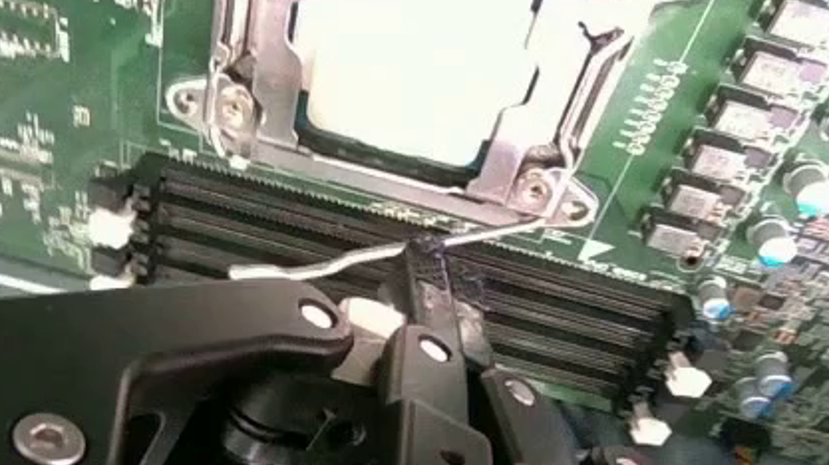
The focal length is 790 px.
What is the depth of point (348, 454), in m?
0.109
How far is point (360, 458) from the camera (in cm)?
10.6
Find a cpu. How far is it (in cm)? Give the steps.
Pixel: (420, 42)
Opposite edges: (304, 18), (527, 78)
Size in the image = √((527 - 304)² + (78 - 18)²) = 231 px
True size ≈ 4.6 cm
Depth = focal length × true size / size in the image = 790 × 4.6 / 231 = 15.7 cm
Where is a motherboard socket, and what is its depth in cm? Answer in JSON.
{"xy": [255, 24], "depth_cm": 16.1}
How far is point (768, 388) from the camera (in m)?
0.205
